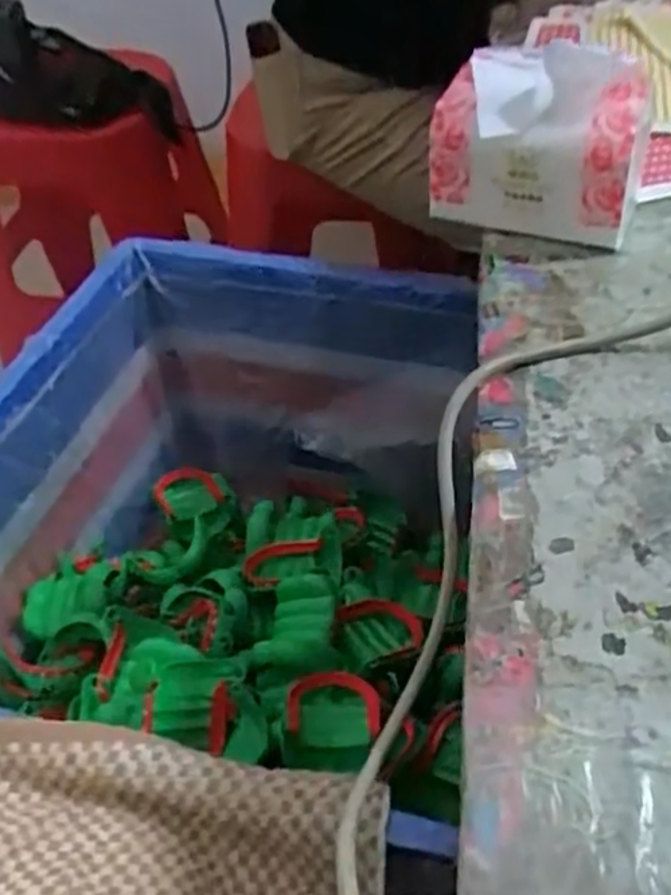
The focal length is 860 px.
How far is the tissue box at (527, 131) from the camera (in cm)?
52.6
